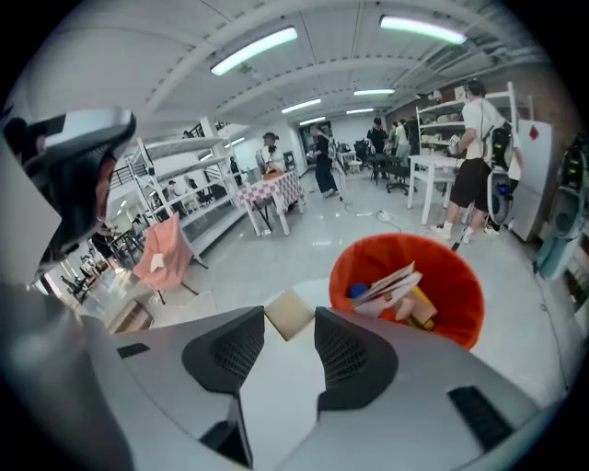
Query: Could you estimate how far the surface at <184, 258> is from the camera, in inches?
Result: 53.6 inches
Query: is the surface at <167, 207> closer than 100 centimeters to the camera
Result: No
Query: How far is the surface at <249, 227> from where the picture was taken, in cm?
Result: 252.4 centimeters
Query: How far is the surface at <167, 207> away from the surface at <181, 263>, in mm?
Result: 773 millimeters
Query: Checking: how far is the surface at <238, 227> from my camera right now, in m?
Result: 2.673 meters
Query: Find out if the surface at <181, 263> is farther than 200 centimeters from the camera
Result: No
